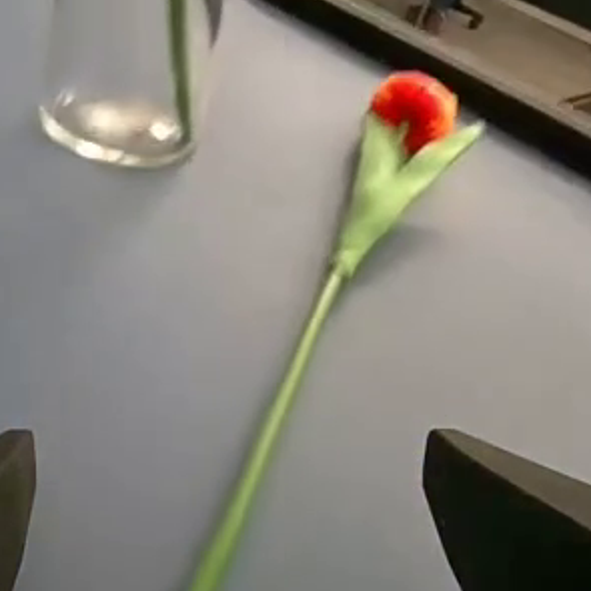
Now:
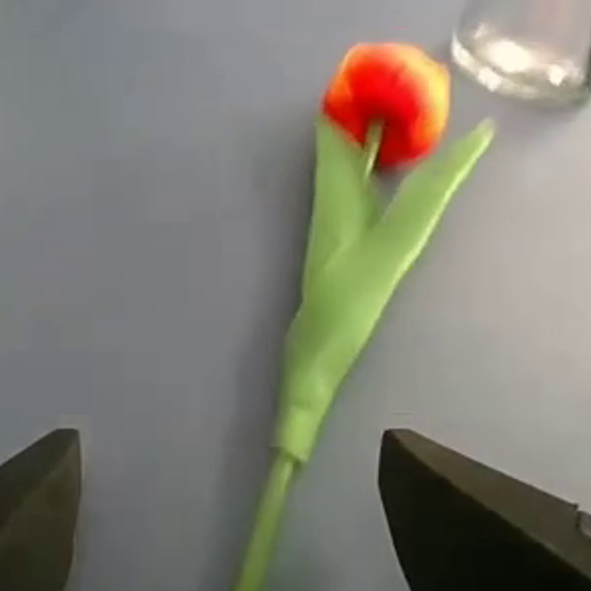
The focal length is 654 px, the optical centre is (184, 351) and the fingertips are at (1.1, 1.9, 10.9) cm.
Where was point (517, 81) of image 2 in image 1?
[115, 145]
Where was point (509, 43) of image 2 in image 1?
[101, 107]
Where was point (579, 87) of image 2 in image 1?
[178, 143]
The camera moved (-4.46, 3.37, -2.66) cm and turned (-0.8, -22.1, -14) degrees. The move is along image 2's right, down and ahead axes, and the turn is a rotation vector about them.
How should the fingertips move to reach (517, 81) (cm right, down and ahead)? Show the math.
Same point in image 1: (115, 145)
Lens distortion: small
Without the rotation = (115, 145) rotated by (0.8, 22.1, 14) degrees = (428, 145)
Disparity in x = 428 - 517 = -89 px
Pixels from centre = 428 - 184 = 244 px
Depth = (focal length * move right - pixels from centre * move ahead) / disparity = (654 * (-4.46) - 244 * (-2.66)) / (-89) = (-2916.84 - (-649.04)) / (-89) = -2267.8 / (-89) = 25.5 cm
Right of the camera ≈ 13.2 cm
Down from the camera ≈ -10.7 cm
Offset = (right, down, depth) - fingertips = (13.2, -10.7, 25.5) - (1.1, 1.9, 10.9) = (12.1, -12.6, 14.6) cm
Between the fingers? no
